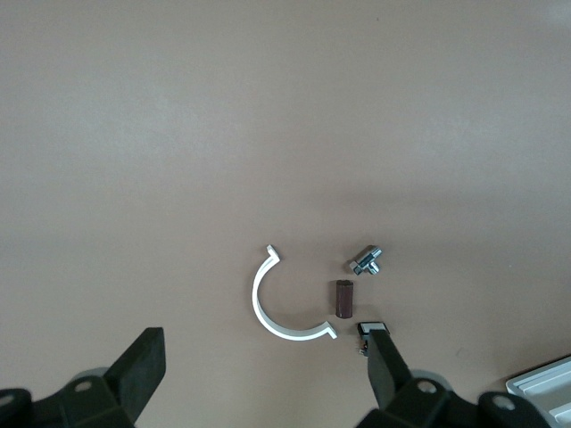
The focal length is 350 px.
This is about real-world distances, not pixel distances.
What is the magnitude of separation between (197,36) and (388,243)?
0.460m

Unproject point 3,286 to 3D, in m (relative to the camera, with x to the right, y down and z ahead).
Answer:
(-0.485, 0.117, 0.583)

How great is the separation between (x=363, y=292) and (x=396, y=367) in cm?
51.5

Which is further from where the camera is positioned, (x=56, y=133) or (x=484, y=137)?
(x=484, y=137)

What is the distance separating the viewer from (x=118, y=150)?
555 millimetres

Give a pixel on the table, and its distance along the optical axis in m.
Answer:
(265, 358), 0.629 m

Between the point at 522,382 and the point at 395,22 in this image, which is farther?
the point at 522,382

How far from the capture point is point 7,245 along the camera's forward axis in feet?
1.875

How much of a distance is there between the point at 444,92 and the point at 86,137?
0.585 m

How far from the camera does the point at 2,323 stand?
1.948 feet

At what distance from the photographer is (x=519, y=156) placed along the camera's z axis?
589 millimetres

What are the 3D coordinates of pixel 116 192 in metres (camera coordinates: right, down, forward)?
(-0.283, -0.042, 0.566)

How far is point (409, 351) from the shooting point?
642mm

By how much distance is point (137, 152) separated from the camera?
557 mm

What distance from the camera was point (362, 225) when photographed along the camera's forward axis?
59.6 cm

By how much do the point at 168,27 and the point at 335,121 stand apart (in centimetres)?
29.7

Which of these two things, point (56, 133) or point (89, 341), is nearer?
point (56, 133)

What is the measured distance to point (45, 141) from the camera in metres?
0.546
